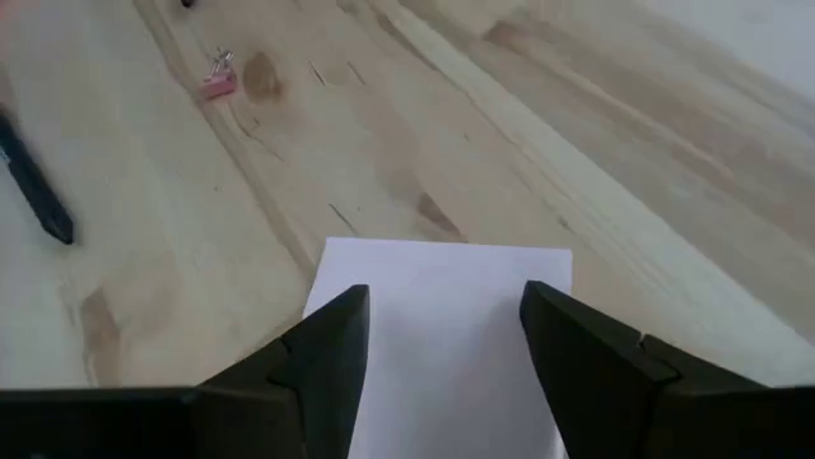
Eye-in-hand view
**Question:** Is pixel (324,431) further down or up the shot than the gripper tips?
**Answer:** In the shot, pixel (324,431) appears further down.

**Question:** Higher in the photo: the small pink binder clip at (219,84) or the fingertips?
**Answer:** The small pink binder clip at (219,84) is higher in the photo.

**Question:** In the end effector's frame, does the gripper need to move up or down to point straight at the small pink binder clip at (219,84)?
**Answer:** Move the gripper up.

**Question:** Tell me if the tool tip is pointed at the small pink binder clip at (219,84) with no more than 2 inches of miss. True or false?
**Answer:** False.

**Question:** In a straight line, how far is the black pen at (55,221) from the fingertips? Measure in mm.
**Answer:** 151 millimetres from the fingertips.

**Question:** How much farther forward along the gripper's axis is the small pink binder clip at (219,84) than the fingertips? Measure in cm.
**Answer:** 7.3 centimetres.

